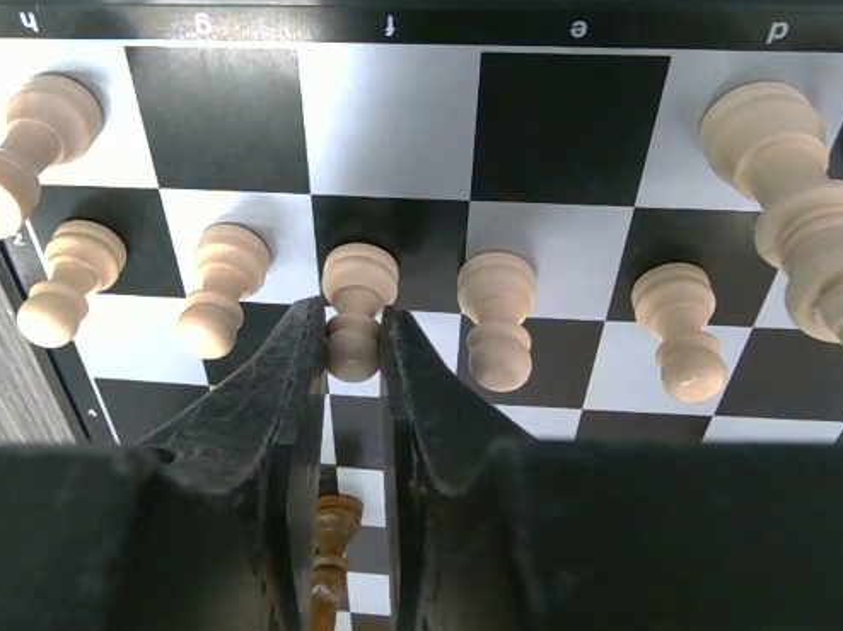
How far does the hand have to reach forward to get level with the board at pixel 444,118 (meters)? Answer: 0.02 m.
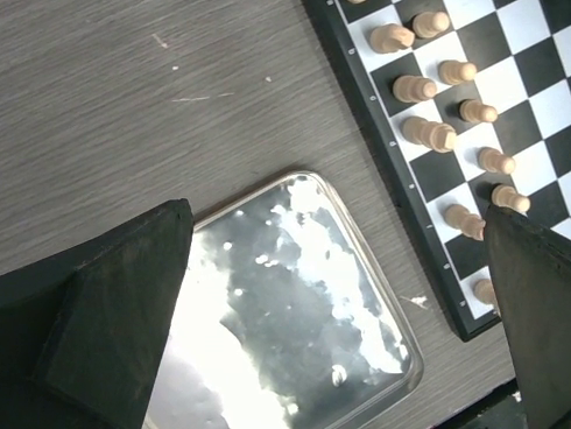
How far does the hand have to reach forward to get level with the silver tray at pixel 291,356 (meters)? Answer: 0.03 m.
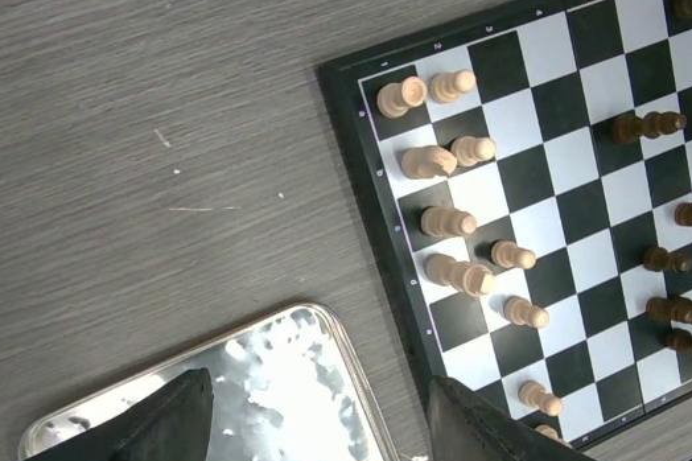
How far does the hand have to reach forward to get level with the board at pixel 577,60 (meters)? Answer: 0.24 m.
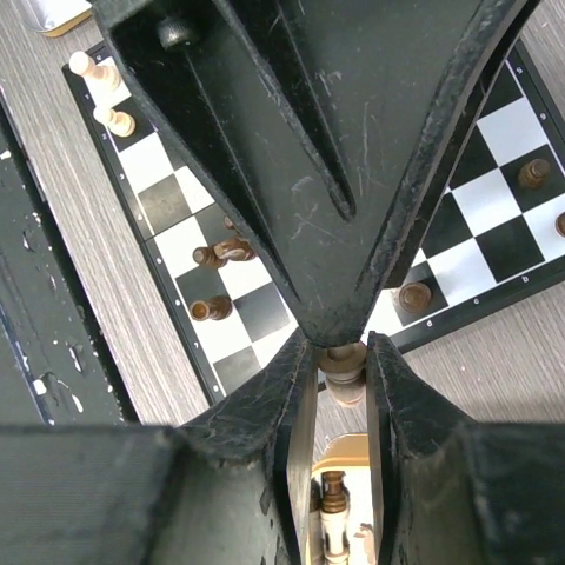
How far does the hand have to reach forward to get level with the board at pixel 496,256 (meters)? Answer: 0.13 m.
